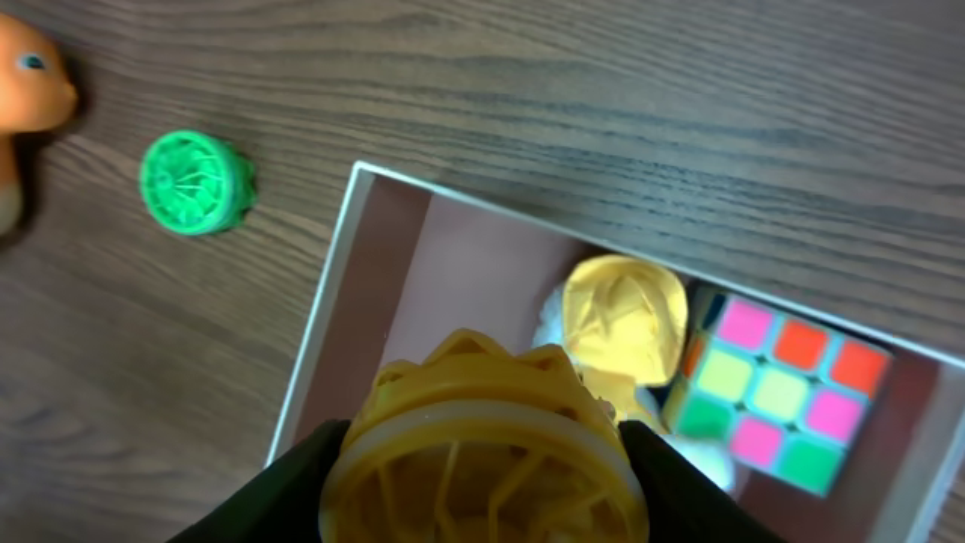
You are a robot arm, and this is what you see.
Query: From the viewpoint of someone looking back toward the camera, is the round green plastic spoked toy at (196, 175) right of the orange toy at (38, 95)?
Result: no
Query: If a robot asked for the rightmost of the orange toy at (38, 95) and the round green plastic spoked toy at (196, 175) picked the orange toy at (38, 95), did it make a mistake?
Result: yes
